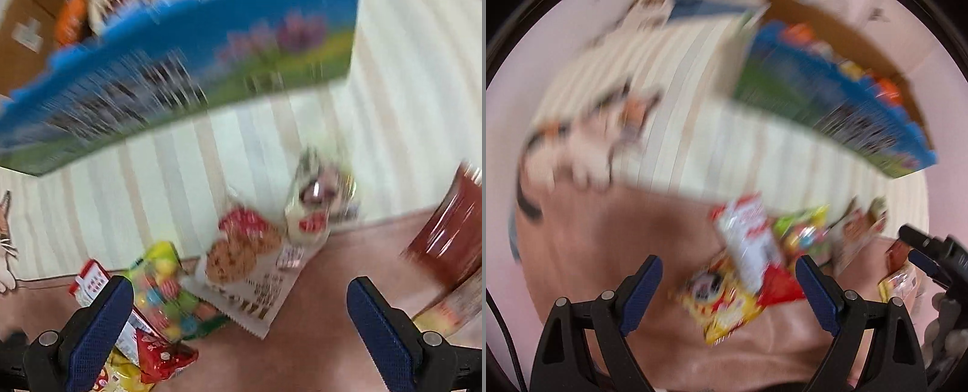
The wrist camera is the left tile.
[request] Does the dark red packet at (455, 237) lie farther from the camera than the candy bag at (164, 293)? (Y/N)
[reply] N
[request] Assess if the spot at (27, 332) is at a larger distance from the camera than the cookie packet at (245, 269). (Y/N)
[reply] Y
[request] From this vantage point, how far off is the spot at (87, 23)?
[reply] 262 mm
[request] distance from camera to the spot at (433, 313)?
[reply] 181 mm
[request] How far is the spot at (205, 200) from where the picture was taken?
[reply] 239 mm
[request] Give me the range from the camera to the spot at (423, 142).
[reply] 195 mm
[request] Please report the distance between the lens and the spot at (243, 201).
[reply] 231 mm
